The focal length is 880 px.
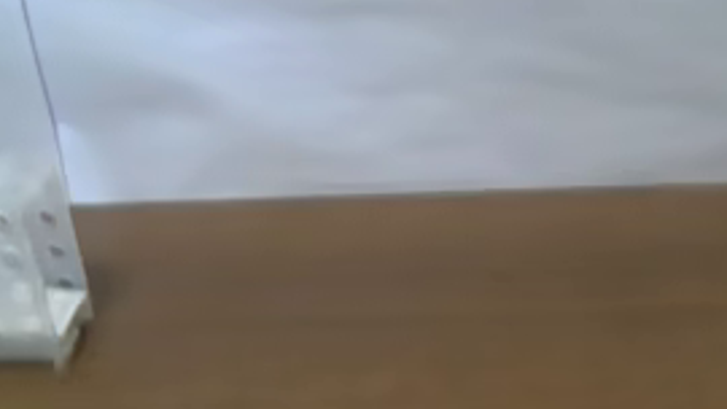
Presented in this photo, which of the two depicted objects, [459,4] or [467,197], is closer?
[459,4]

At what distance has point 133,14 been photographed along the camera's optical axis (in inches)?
23.28

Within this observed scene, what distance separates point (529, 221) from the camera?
1.928 ft

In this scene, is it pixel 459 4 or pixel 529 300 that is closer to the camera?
pixel 529 300

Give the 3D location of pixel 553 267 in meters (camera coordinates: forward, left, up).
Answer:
(0.530, -0.117, -0.039)

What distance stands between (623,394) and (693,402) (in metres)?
0.034

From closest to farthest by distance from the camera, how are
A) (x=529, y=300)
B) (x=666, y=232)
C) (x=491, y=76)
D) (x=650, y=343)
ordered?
(x=650, y=343)
(x=529, y=300)
(x=666, y=232)
(x=491, y=76)

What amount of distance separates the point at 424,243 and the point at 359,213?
0.065 metres

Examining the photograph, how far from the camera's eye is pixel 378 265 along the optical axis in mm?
542

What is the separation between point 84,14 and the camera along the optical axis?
59.2 centimetres

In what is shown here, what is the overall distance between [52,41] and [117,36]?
0.132 feet

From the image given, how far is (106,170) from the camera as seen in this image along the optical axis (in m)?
0.635

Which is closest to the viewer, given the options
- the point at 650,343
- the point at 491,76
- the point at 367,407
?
the point at 367,407

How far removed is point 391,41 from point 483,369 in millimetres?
249

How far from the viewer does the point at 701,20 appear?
1.907 ft

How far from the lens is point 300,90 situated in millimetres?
609

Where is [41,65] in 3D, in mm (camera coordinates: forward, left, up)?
(606, 200, 85)

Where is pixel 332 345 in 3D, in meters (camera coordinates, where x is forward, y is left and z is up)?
(0.463, 0.015, -0.075)

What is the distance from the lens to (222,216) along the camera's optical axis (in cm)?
61.8

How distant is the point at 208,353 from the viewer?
0.465m

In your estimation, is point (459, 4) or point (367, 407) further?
point (459, 4)

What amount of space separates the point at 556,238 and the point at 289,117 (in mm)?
197

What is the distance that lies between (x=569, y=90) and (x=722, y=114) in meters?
0.114
